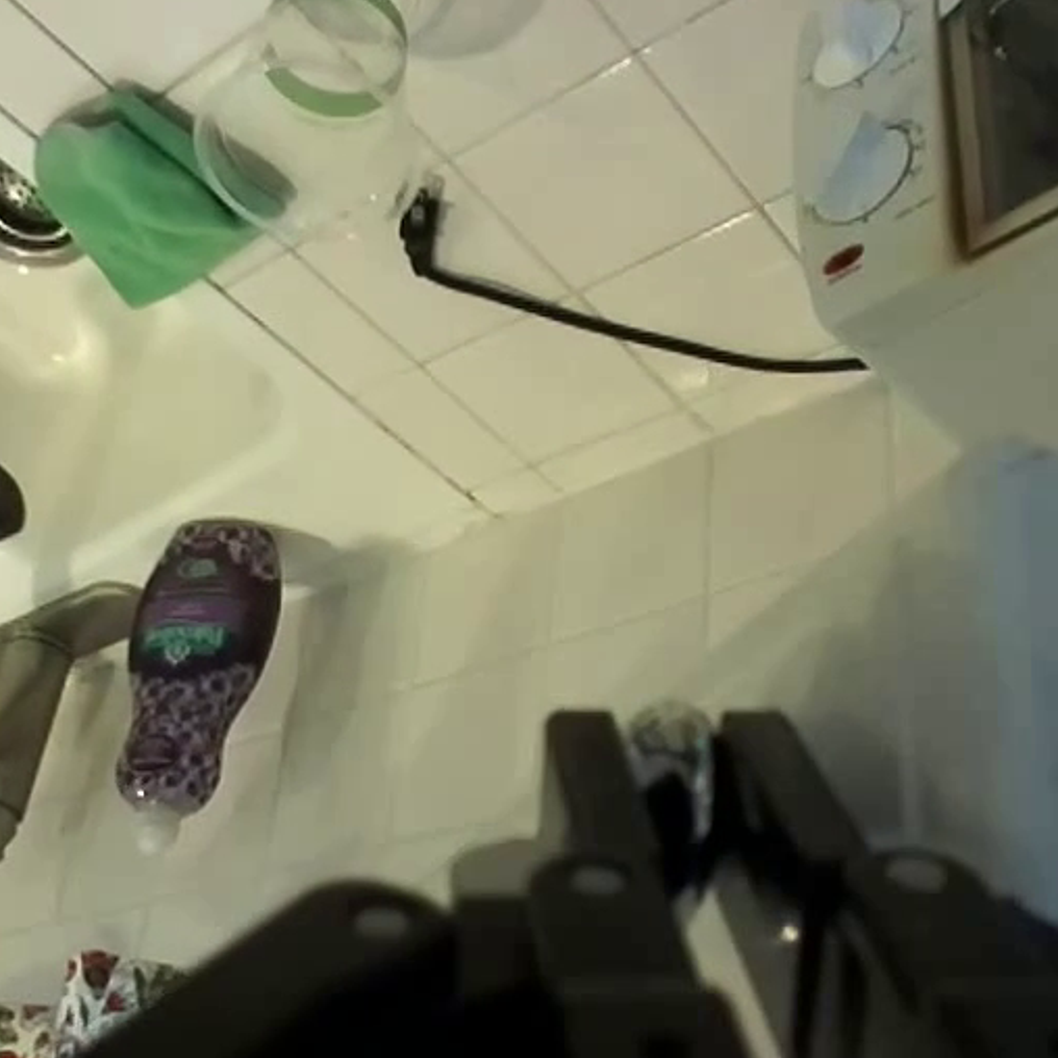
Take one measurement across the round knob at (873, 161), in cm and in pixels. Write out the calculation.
Physical size ≈ 4.0 cm
Edges: (840, 221), (894, 126)
Apparent size = sqrt((894 - 840)^2 + (221 - 126)^2) = 109 px
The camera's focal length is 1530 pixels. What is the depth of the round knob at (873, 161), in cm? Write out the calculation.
Distance from the camera = focal length * physical size / apparent size = 1530 * 4.0 / 109 = 56.1 cm
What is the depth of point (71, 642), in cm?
125.8
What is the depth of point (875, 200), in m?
0.561
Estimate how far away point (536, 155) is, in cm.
76.4
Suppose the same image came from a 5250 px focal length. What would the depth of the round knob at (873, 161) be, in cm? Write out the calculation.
Distance from the camera = focal length * physical size / apparent size = 5250 * 4.0 / 109 = 192.7 cm
